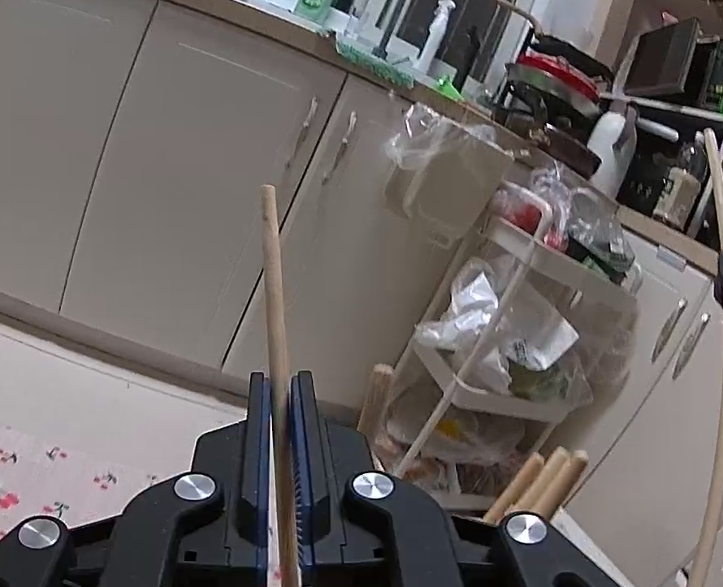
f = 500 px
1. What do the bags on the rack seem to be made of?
The bags seem to be made of thin plastic.
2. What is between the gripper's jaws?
A thin, pale brown stick is between the gripper's jaws.
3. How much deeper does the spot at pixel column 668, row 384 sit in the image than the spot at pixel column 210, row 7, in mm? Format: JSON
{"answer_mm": 126}
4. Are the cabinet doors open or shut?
The cabinet doors are shut.
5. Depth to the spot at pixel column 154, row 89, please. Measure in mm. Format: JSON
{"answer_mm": 780}
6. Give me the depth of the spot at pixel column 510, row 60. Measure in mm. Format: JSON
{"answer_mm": 1492}
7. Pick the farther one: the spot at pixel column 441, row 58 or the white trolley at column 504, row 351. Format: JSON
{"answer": "spot at pixel column 441, row 58"}
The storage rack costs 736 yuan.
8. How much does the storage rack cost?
The storage rack costs 736 yuan.
